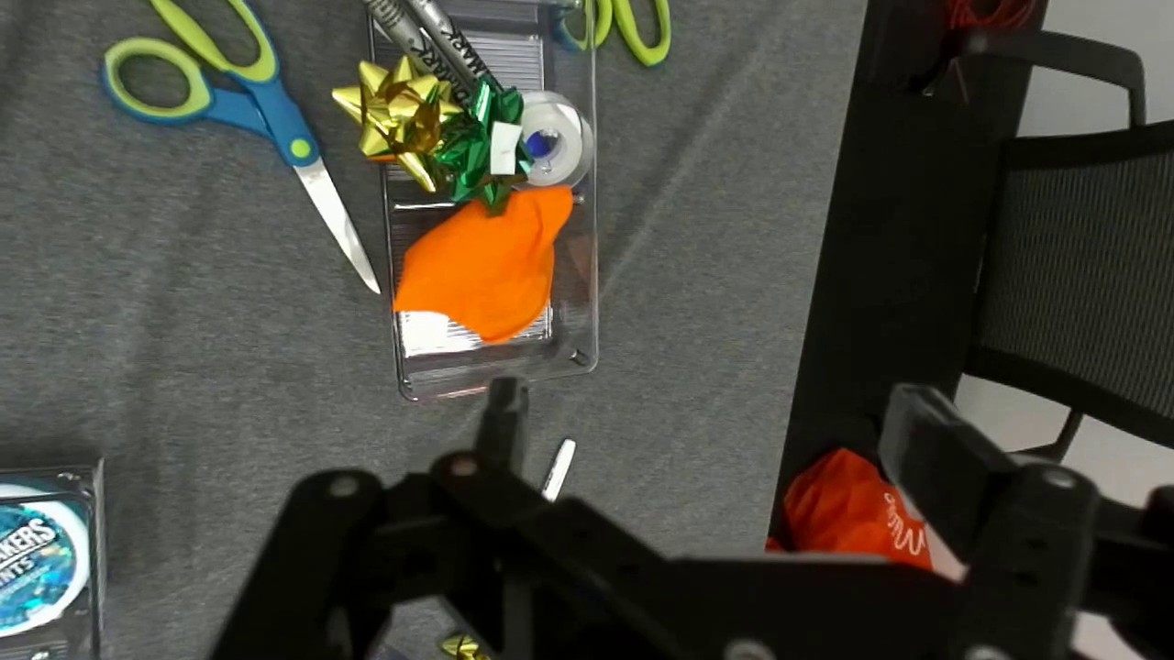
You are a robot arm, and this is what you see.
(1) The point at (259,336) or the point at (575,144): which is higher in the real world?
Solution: the point at (575,144)
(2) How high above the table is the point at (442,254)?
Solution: 0.069 m
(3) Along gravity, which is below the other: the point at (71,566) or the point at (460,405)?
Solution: the point at (460,405)
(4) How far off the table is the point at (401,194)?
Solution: 0.048 m
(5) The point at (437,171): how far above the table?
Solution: 0.083 m
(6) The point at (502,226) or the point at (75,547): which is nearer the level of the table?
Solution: the point at (75,547)
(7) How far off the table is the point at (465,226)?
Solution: 0.072 m
